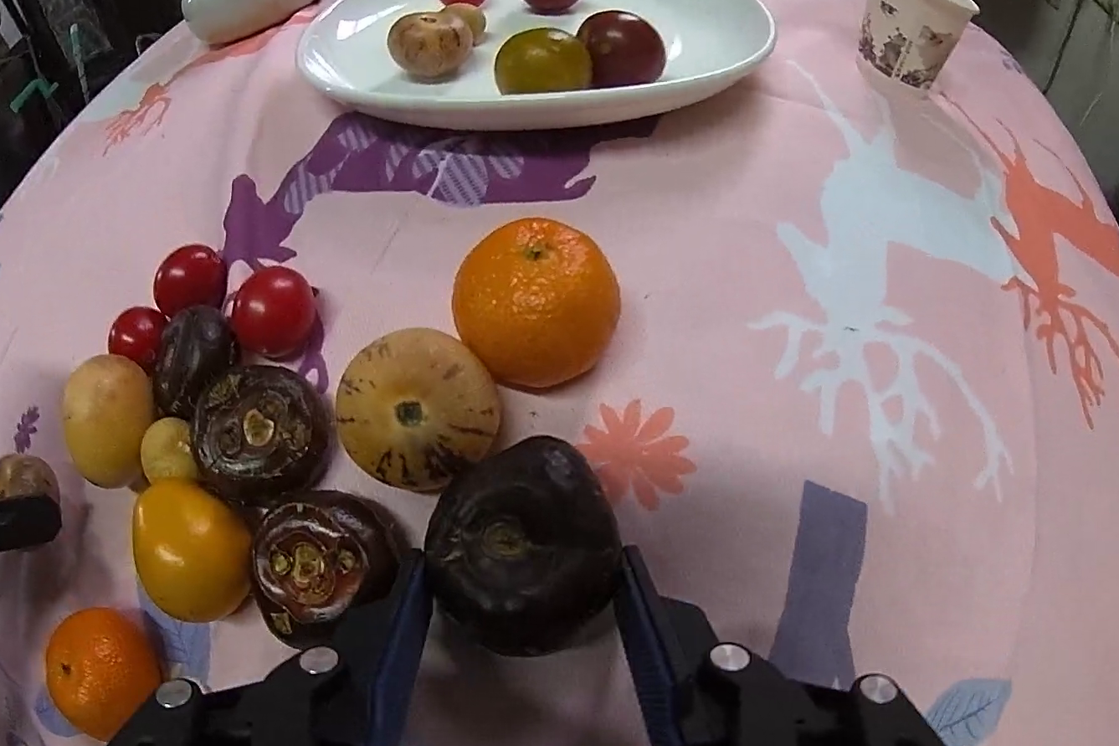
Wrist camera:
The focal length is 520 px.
The span of the dark round fruit seen at column 521, row 532 from edge to edge is 4.4 cm.
A straight line from the dark chestnut seen at column 325, row 551 to the dark round fruit seen at column 521, row 532 would be 4.9 cm long.
